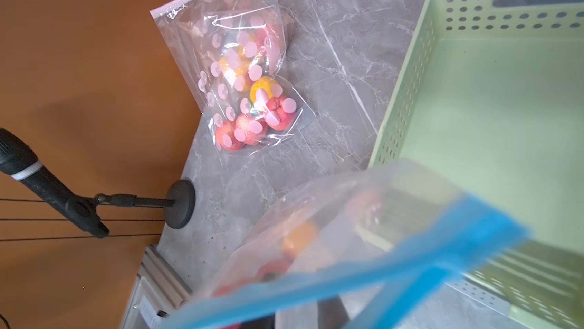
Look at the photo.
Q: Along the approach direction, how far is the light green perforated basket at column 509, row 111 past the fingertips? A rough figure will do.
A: 8 inches
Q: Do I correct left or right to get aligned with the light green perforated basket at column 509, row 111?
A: right
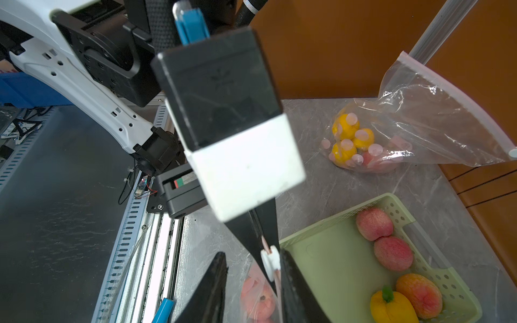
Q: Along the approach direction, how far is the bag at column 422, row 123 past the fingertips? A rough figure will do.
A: 11 inches
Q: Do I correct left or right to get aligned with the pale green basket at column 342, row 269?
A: right
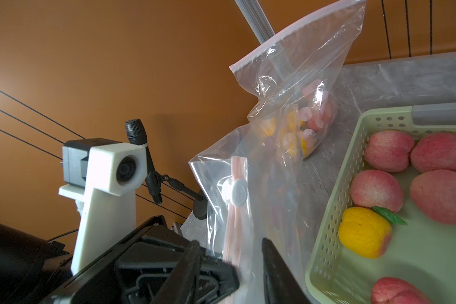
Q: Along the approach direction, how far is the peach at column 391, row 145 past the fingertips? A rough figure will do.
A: 8 inches
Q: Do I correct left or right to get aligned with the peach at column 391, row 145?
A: right
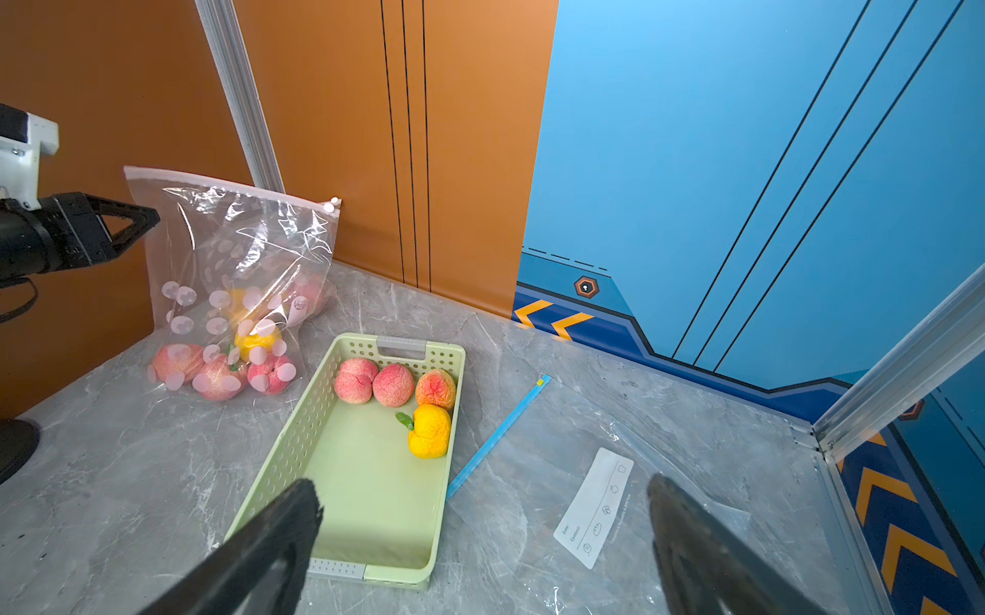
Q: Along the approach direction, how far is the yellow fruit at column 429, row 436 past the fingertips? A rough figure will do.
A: 11 inches
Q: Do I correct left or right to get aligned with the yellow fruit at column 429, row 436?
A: left
